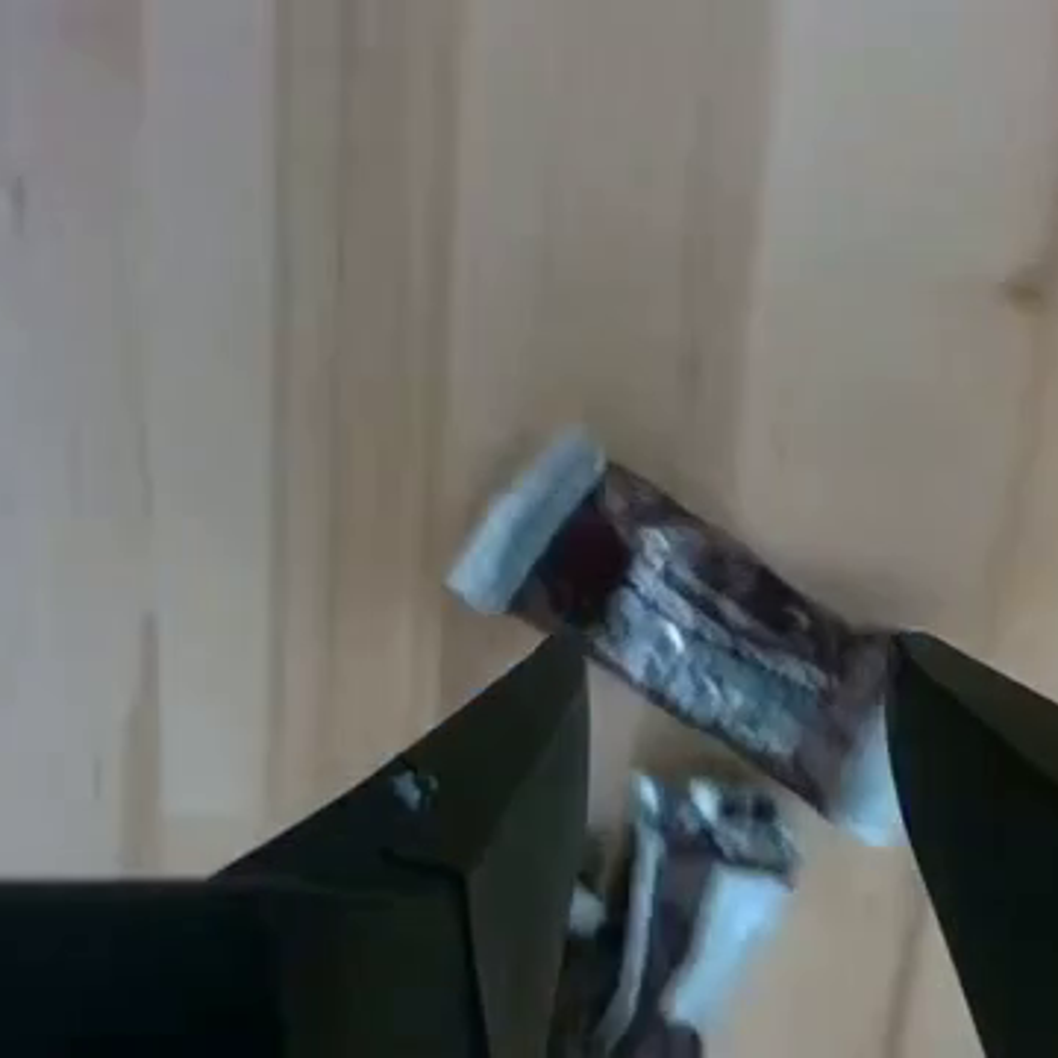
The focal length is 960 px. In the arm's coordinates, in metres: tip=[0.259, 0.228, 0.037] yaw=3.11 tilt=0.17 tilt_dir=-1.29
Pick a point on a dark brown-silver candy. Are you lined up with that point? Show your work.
Dark brown-silver candy: at (683, 612)
Where the gripper would land: (757, 607)
Offset right in the picture ≈ -0.011 m
Offset up in the picture ≈ 0.000 m
Picture right, in the arm's axes = (cos(yaw), sin(yaw)) = (cos(3.11), sin(3.11)) = (-1.000, 0.032)
Picture up, in the arm's axes = (-sin(yaw), cos(yaw)) = (-0.032, -1.000)
Move = offset right × picture right + offset up × picture up = -0.011 × (-1.000, 0.032) + 0.000 × (-0.032, -1.000) = (0.011, 0.000) m
Goal = tip + move = (0.259, 0.228) + (0.011, 0.000) = (0.270, 0.228) m
Distance to move = √(0.011² + 0.000²) = 0.011 m
Lined up (within 0.02 m)? 0.011 < 0.02, so yes
